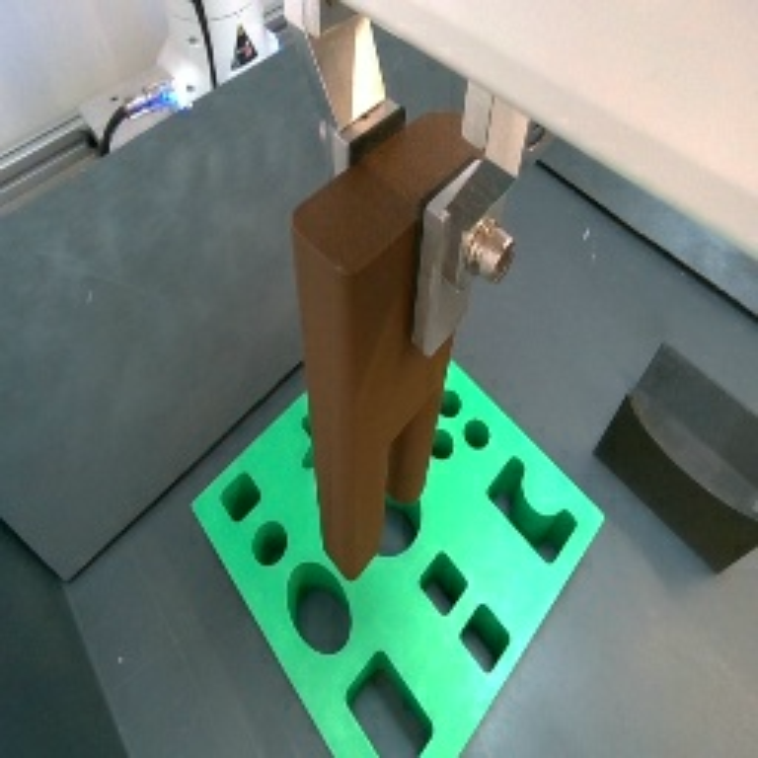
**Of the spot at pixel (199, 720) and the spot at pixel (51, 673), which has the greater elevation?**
the spot at pixel (51, 673)

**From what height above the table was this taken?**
38.9 centimeters

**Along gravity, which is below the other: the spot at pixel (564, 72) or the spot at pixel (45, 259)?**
the spot at pixel (45, 259)

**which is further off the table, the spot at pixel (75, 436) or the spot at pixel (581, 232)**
the spot at pixel (75, 436)

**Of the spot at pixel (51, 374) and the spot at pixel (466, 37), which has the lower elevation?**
the spot at pixel (51, 374)

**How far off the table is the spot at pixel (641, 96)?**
35.4 centimeters

